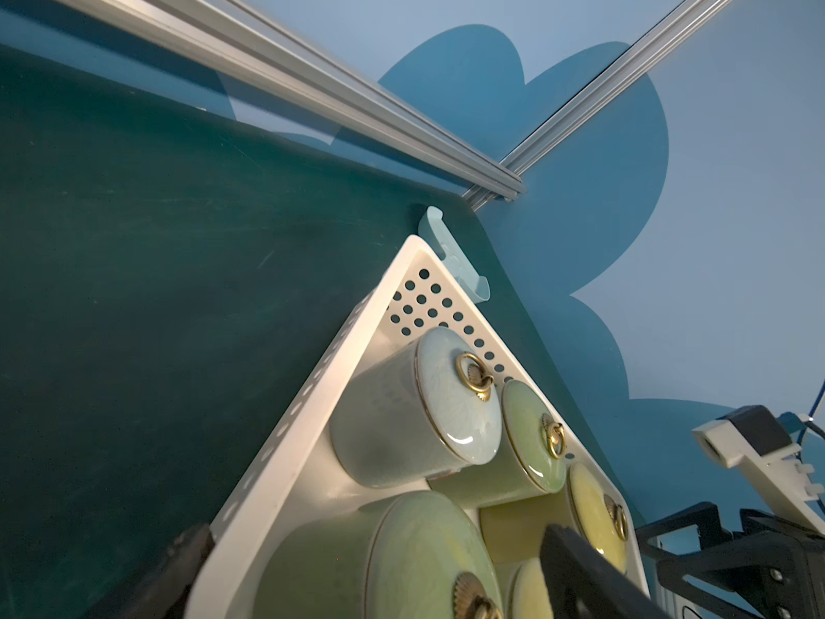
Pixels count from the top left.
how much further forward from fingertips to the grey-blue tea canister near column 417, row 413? 8 centimetres
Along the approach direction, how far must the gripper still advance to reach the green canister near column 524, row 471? 9 centimetres
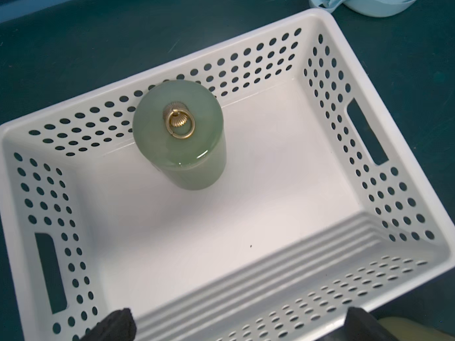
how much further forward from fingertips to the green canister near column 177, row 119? 12 centimetres
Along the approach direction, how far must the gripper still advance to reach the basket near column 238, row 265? 12 centimetres
